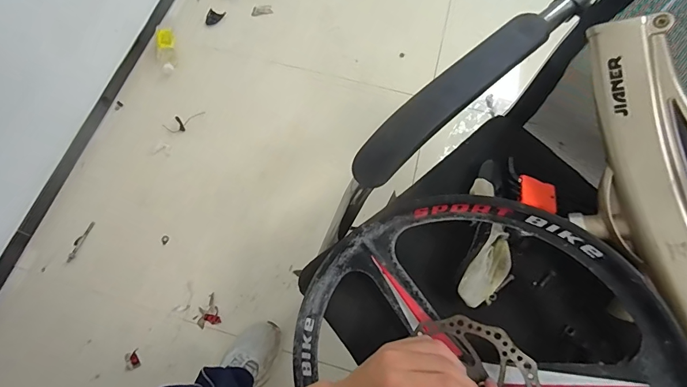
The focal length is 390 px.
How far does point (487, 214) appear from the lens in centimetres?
45.8

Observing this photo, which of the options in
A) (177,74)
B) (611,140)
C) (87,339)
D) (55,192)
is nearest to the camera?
(611,140)

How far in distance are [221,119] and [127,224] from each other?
0.396 metres

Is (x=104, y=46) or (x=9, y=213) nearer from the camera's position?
(x=9, y=213)

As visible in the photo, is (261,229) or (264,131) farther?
(264,131)

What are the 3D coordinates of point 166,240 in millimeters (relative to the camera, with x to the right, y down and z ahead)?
(-461, 123, 1000)

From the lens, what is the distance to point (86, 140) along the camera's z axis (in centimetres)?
107.9

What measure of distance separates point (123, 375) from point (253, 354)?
311mm

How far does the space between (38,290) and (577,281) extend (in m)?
1.125

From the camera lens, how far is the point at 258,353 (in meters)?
0.856

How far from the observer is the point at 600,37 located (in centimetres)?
46.5

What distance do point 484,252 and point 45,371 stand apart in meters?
0.988

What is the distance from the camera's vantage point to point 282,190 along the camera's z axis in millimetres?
1034

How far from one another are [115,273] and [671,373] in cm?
104.6

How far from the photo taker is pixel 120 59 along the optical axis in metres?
1.144

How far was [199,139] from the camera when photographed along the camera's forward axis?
1127 mm

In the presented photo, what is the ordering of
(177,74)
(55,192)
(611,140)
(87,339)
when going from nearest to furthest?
(611,140) < (87,339) < (55,192) < (177,74)

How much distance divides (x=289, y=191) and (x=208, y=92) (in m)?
0.435

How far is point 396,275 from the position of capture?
0.488 metres

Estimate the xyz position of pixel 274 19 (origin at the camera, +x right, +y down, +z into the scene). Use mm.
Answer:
(-235, -588, 1300)

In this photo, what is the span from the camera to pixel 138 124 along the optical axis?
1.106m

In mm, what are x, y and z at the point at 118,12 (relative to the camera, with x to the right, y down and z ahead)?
(-656, -525, 1094)

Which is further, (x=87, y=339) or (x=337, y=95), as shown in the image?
(x=337, y=95)
